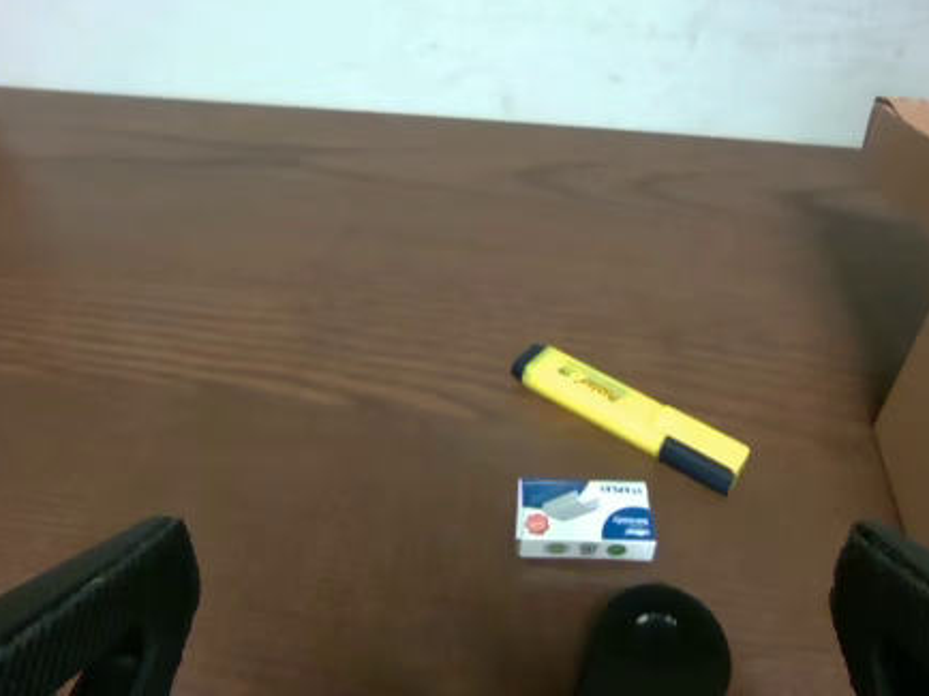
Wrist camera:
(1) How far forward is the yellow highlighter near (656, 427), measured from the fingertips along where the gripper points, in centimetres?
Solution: 18.5
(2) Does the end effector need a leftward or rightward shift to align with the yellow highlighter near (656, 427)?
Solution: right
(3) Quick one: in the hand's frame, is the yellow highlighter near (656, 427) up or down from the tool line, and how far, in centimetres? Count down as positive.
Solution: 11.0
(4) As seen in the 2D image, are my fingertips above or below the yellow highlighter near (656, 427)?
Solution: below
